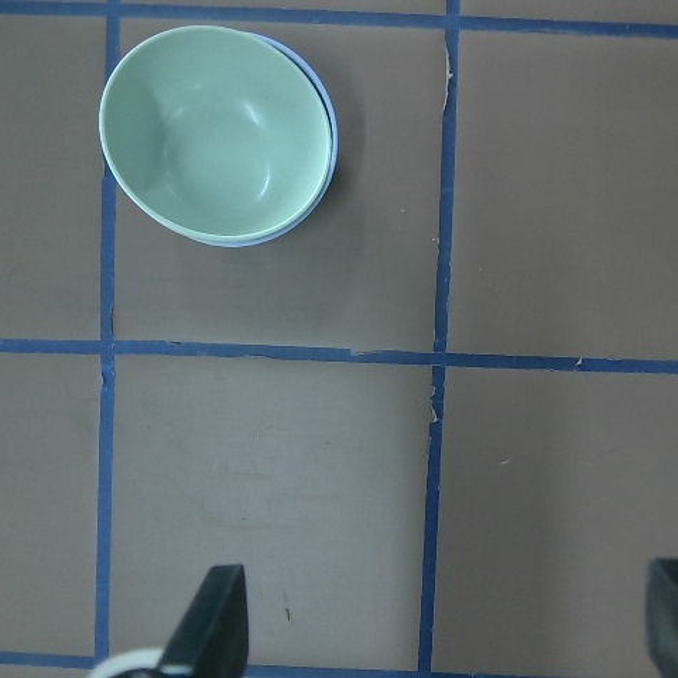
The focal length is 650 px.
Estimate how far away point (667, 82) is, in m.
0.46
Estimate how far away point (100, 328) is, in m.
0.48
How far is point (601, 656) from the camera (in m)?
0.49
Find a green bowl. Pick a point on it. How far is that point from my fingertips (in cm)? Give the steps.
Where the fingertips would meet: at (441, 576), depth ≈ 16.0 cm
Green bowl: at (213, 133), depth ≈ 45.8 cm
Ahead = object depth - fingertip depth = 45.8 - 16.0 = 29.8 cm
Right of the fingertips ≈ -13.6 cm
Down from the fingertips ≈ -20.3 cm
Distance = √(ahead² + right² + down²) = √(29.8² + (-13.6)² + (-20.3)²) = 38.5 cm
